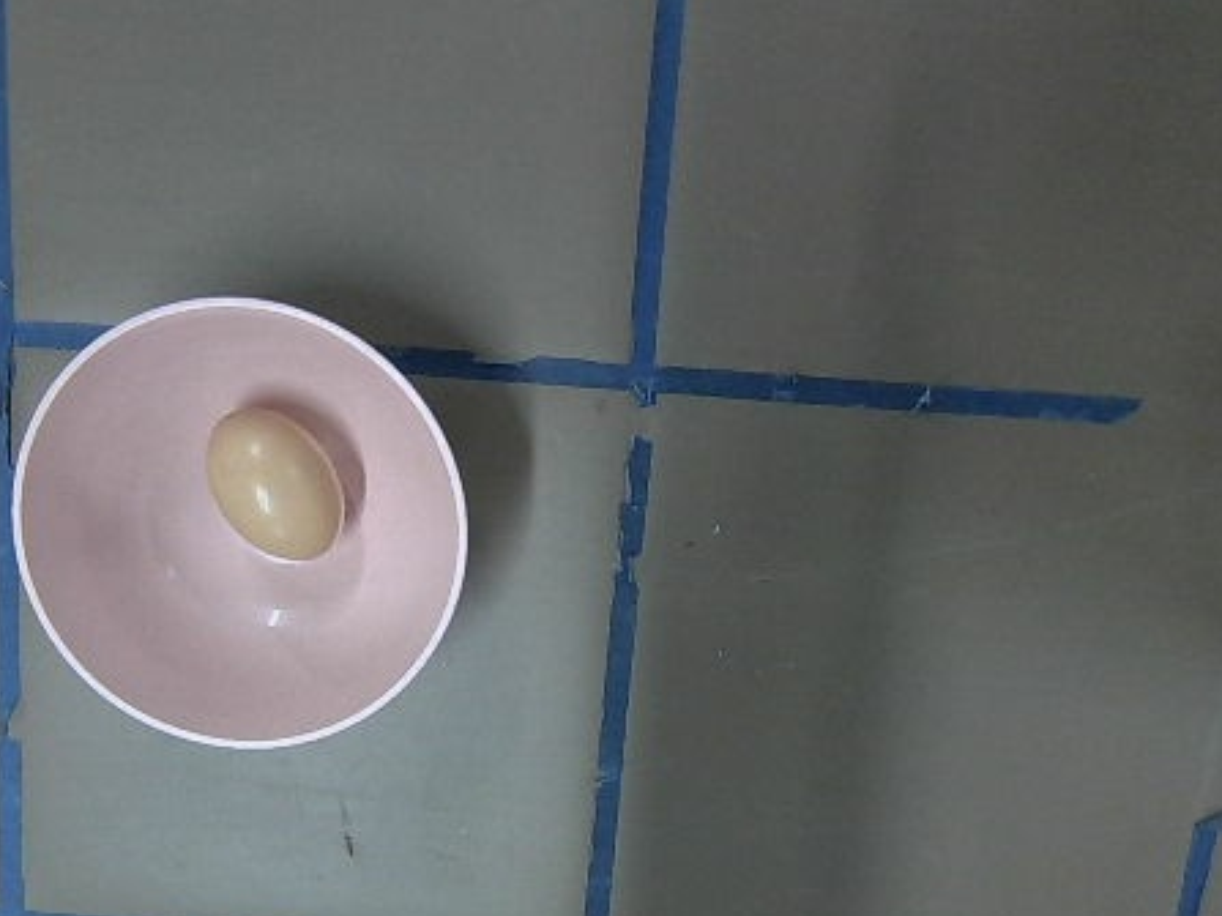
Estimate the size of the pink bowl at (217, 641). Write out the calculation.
Real size ≈ 15.0 cm
Opposite edges: (15, 523), (466, 523)
Apparent size = 466 - 15 = 451 px
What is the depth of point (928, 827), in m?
0.508
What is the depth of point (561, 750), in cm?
50.4
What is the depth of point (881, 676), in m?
0.494
